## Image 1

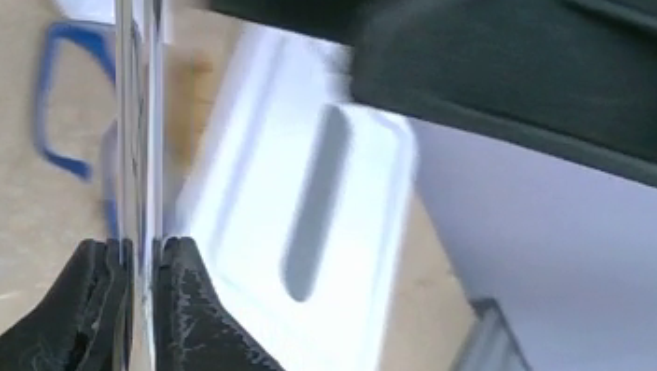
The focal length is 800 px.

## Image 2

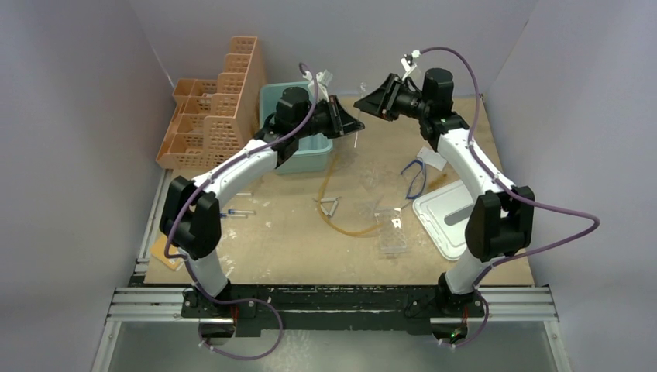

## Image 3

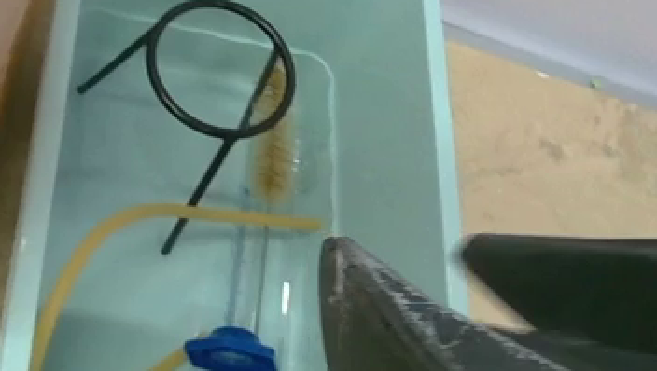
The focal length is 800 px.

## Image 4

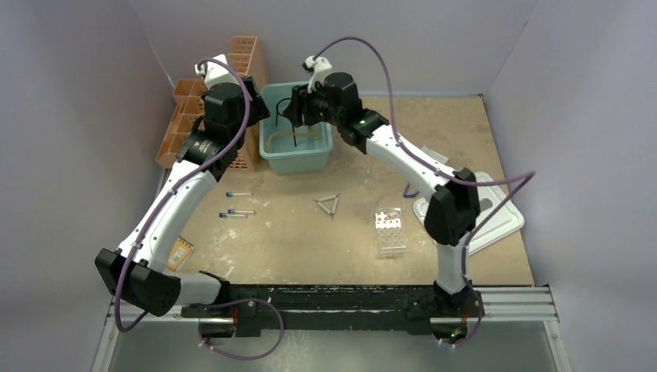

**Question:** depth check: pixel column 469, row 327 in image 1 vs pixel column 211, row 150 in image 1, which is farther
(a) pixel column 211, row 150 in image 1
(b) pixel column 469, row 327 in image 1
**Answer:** b

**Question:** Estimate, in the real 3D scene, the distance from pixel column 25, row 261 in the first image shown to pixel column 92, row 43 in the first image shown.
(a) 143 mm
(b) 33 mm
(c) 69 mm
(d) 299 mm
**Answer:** a

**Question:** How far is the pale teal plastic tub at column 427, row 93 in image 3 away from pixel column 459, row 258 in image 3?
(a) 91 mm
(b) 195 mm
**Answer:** b

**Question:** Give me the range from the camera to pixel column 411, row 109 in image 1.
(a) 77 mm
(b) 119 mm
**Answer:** b

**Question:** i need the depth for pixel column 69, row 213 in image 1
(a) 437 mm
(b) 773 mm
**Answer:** a

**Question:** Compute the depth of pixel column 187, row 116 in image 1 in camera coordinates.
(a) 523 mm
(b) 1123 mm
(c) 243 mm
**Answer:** a

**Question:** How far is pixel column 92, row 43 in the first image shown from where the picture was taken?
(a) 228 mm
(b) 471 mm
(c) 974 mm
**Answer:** b

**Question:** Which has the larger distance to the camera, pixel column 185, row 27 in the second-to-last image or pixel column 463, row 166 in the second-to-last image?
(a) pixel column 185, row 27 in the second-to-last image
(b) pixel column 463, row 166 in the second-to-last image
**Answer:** b

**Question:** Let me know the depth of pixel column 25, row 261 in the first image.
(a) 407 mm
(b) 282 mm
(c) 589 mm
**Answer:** a

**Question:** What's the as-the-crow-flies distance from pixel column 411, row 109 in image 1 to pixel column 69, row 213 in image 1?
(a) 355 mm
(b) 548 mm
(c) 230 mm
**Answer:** a

